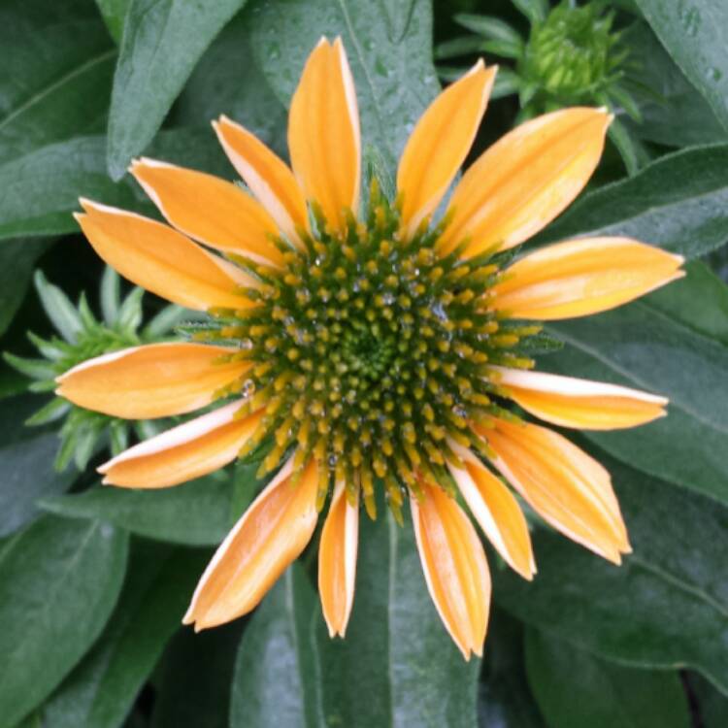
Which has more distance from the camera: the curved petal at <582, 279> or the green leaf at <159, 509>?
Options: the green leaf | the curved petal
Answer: the green leaf
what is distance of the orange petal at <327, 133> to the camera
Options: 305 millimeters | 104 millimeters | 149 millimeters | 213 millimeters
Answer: 213 millimeters
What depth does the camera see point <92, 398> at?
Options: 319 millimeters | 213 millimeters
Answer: 213 millimeters
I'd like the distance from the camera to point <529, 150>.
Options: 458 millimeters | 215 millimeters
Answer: 215 millimeters
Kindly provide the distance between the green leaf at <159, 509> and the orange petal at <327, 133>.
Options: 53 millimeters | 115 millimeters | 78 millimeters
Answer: 78 millimeters
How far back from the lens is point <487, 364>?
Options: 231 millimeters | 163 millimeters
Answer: 231 millimeters
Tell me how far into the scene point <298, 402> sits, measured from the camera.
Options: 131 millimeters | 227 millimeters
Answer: 227 millimeters
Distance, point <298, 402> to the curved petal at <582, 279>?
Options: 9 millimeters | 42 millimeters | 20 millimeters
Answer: 42 millimeters
